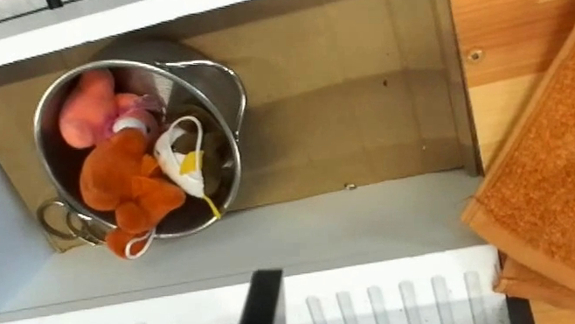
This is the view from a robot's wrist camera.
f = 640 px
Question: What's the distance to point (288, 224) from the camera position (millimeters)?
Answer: 429

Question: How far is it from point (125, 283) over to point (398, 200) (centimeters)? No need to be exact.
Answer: 19

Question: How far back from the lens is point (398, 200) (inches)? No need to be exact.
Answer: 16

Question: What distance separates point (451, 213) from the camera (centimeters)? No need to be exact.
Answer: 38

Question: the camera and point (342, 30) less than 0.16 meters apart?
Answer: no

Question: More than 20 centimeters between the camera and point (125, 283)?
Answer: yes

